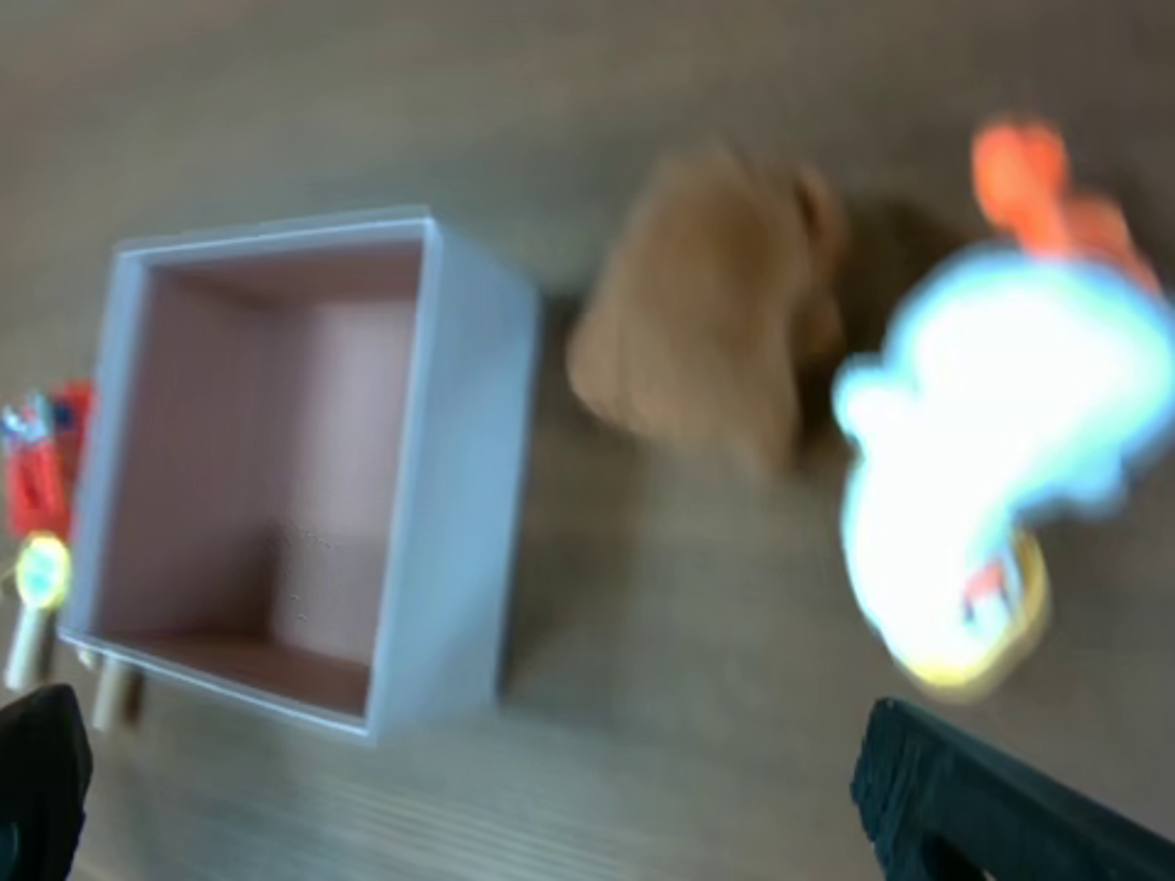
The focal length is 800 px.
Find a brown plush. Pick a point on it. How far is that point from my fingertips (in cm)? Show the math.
Where the fingertips would meet: pixel (485, 729), depth ≈ 9.5 cm
Brown plush: pixel (708, 321), depth ≈ 25.6 cm
Forward = object depth − fingertip depth = 25.6 − 9.5 = 16.1 cm
Right of the fingertips ≈ 7.2 cm
Down from the fingertips ≈ -7.2 cm
Total distance = √(forward² + right² + down²) = √(16.1² + 7.2² + (-7.2)²) = 19.0 cm
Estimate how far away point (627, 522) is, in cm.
33.7
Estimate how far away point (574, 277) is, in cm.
36.6
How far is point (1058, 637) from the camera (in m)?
0.26
